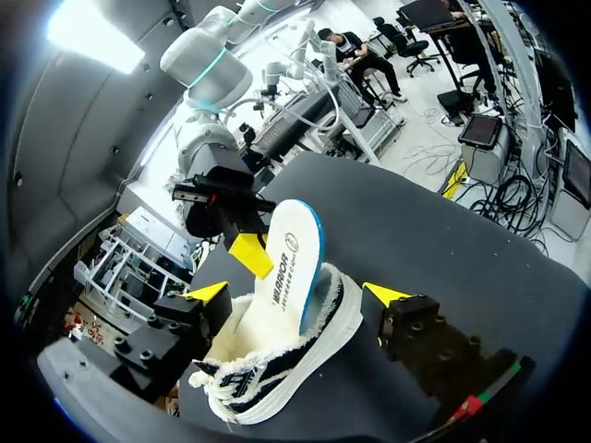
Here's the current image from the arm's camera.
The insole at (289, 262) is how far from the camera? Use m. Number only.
0.144

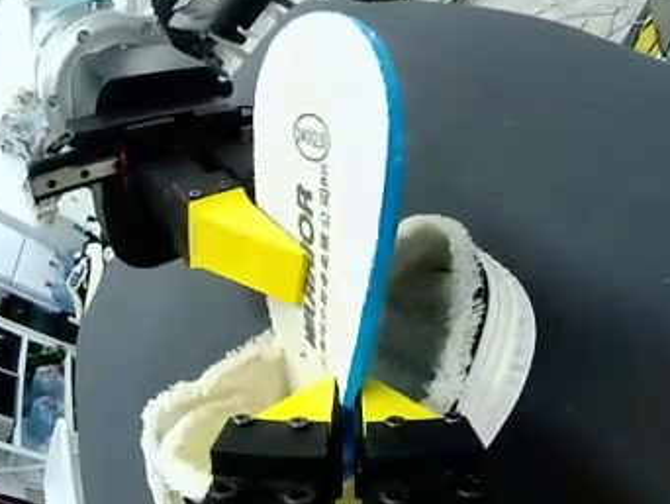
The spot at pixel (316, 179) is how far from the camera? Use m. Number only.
0.101

